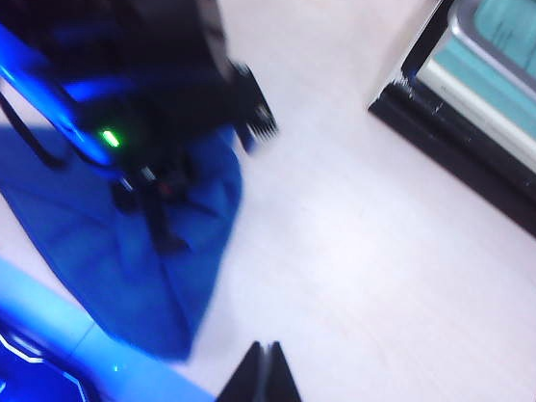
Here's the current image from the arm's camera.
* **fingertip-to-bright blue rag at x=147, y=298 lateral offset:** 4.9 inches left
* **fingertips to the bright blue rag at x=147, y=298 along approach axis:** 7.4 inches
